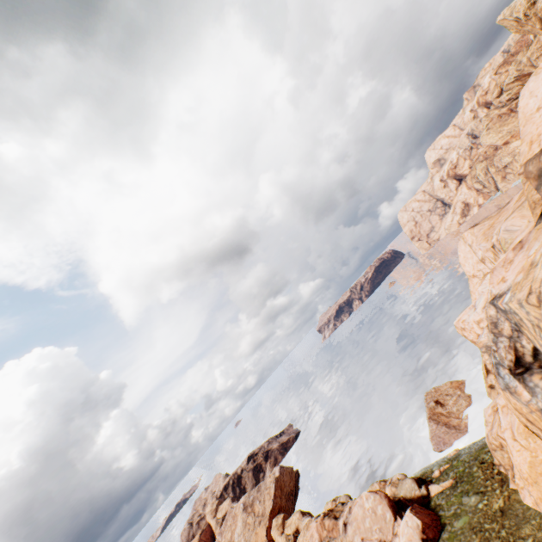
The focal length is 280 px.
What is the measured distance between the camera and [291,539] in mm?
50457

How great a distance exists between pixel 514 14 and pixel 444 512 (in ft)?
395

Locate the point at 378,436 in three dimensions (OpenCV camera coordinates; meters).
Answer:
(23.49, 36.08, 59.76)

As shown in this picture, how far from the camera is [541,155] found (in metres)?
22.0

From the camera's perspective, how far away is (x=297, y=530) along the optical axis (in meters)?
52.4

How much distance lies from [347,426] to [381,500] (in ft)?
147

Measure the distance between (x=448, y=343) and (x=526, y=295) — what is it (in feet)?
207

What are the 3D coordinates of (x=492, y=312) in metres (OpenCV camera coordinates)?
(12.12, 2.27, 14.94)

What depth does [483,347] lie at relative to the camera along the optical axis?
1808 centimetres

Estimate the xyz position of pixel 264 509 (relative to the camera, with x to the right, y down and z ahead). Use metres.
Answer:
(-1.40, 57.87, 66.59)

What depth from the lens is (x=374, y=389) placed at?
79.4 meters

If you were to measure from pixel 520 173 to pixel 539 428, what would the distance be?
20.6 meters

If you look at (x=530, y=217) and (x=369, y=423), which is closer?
(x=530, y=217)

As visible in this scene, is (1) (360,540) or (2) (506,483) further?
(1) (360,540)

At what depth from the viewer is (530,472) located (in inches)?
899

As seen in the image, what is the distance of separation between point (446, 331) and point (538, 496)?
2046 inches

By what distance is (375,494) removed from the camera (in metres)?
35.2

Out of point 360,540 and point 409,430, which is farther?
point 409,430

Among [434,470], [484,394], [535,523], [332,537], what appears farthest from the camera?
[484,394]

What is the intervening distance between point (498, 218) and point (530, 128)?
997 cm

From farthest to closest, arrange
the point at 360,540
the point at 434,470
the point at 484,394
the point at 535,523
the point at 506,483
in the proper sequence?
the point at 484,394, the point at 434,470, the point at 360,540, the point at 506,483, the point at 535,523

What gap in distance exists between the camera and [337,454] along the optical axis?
6877 cm

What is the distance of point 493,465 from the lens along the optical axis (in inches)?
1211
